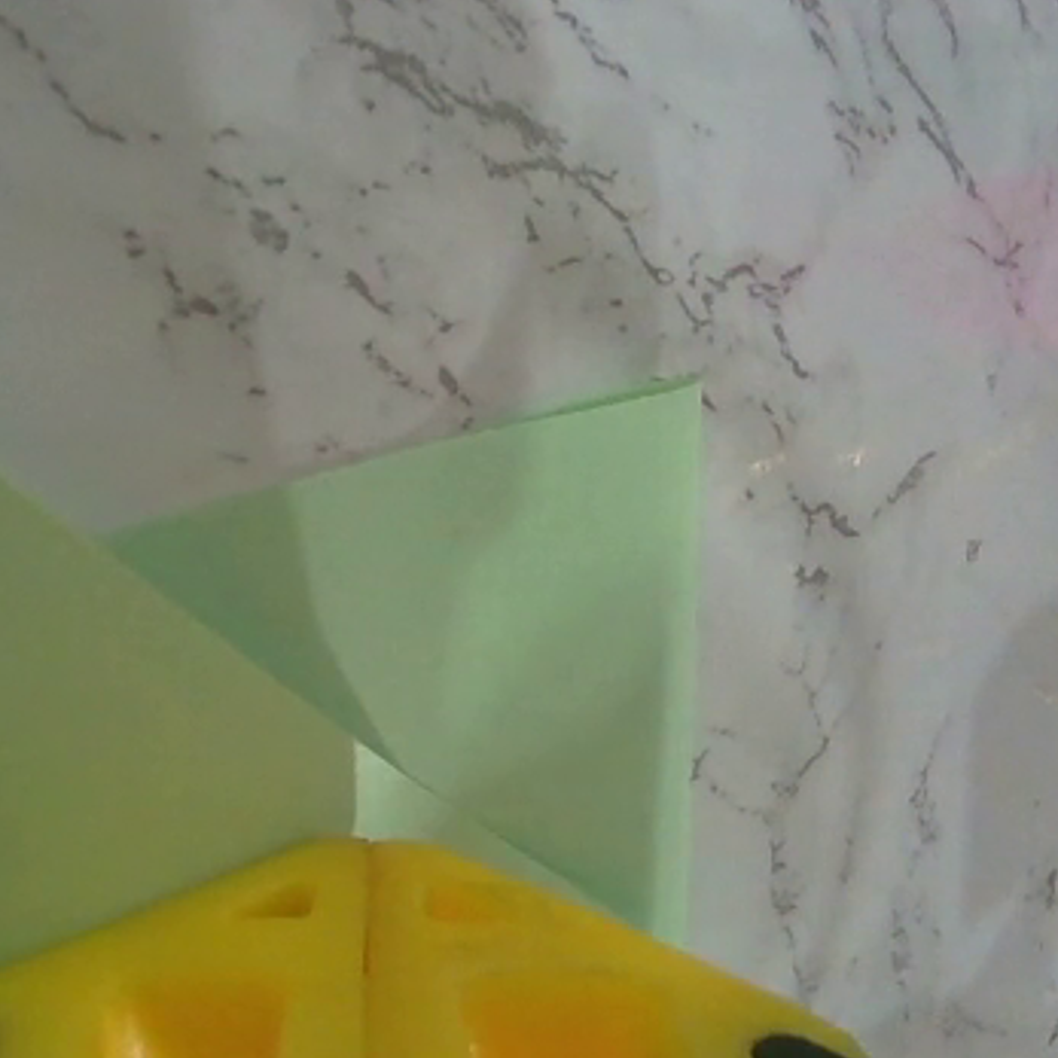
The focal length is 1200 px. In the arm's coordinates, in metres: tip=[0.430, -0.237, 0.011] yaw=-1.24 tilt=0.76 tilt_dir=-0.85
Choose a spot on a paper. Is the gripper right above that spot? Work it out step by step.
Paper: pixel (519, 608)
Spot straight below the gripper: (368, 906)
Gap right in the picture: about 0.016 m
Gap up in the picture: about 0.022 m
Picture right, in the arm's axes = (cos(yaw), sin(yaw)) = (cos(-1.24), sin(-1.24)) = (0.325, -0.946)
Picture up, in the arm's axes = (-sin(yaw), cos(yaw)) = (0.946, 0.325)
Move = gap right * picture right + gap up * picture up = 0.016 * (0.325, -0.946) + 0.022 * (0.946, 0.325) = (0.026, -0.008) m
Goal = tip + move = (0.430, -0.237) + (0.026, -0.008) = (0.456, -0.245) m
Length of the move = sqrt(0.026^2 + (-0.008)^2) = 0.027 m
Lined up (within 0.02 m)? 0.027 >= 0.02, so no
